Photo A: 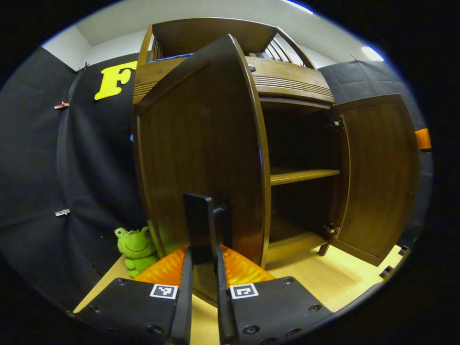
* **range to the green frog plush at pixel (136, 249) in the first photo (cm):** 39.4
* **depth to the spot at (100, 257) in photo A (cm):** 60.8
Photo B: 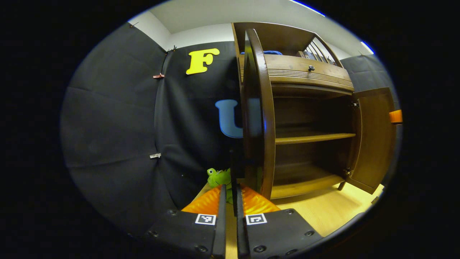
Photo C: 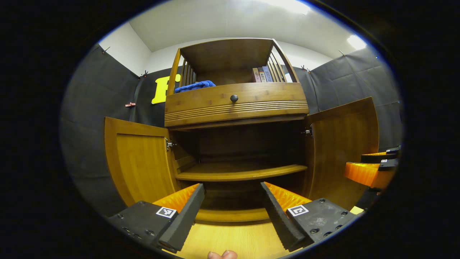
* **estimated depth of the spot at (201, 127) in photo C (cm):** 41.6
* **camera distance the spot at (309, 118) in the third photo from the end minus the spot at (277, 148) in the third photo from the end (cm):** -21.9
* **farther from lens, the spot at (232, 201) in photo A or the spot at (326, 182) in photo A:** spot at (326, 182) in photo A
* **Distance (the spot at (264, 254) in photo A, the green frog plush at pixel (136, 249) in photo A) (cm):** 48.8
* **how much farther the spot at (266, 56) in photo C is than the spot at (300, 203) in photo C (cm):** 55.9
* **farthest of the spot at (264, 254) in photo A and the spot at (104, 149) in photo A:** spot at (104, 149) in photo A
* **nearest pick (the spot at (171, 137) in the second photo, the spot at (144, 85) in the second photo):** spot at (144, 85) in the second photo
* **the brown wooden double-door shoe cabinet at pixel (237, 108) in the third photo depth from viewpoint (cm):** 39.8
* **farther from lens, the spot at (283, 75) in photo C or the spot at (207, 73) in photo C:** spot at (207, 73) in photo C
